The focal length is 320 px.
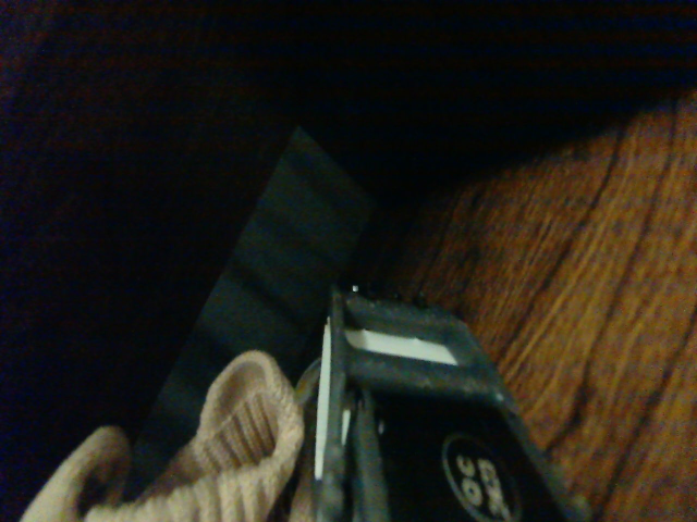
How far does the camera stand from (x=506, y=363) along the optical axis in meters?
0.08

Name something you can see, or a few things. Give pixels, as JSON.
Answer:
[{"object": "beige shoe", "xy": [234, 436]}]

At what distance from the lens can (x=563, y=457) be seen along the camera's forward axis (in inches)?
2.37
